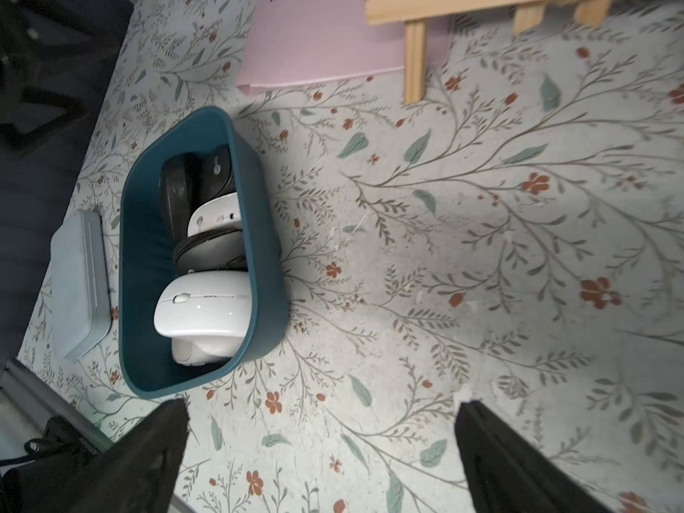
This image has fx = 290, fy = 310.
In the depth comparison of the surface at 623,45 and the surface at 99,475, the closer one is the surface at 99,475.
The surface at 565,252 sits 20 centimetres from the camera.
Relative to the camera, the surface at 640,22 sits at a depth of 21 centimetres.
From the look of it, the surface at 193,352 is 25 centimetres from the camera.
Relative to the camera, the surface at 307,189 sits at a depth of 29 centimetres.
